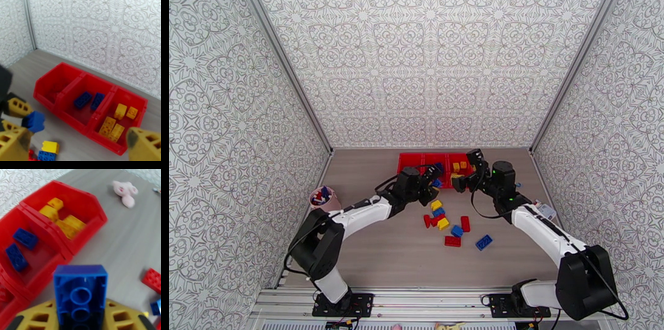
1. The pink plush toy near column 125, row 191 to the surface at column 160, row 225, how far? (in centimetres) Answer in JSON.
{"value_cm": 14.6}
2. Which of the pink plush toy near column 125, row 191 and the surface at column 136, row 299 is at the front, depth-wise? Answer in JSON.
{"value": "surface at column 136, row 299"}
3. Could you tell me how far apart the surface at column 143, row 238 and the surface at column 136, row 299 really are? (in centimetres) Answer in JSON.
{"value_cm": 15.1}
4. Does the surface at column 134, row 178 lie beyond 70 cm of the camera? Answer in JSON.
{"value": false}
5. the surface at column 143, row 238 further from lens than the surface at column 62, row 248
Answer in JSON.
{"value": true}
6. What's the 3D distance the surface at column 96, row 212 to the surface at column 134, row 178? (in centimetres) Answer in JSON.
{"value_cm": 32.4}
7. Need depth of the surface at column 160, row 225 from the camera. (in centimetres) Answer in JSON.
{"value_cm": 30.6}
8. In three-dimensional space, how far apart are the surface at column 7, row 280 and the surface at column 62, row 248? (in centimetres) Answer in JSON.
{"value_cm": 11.5}
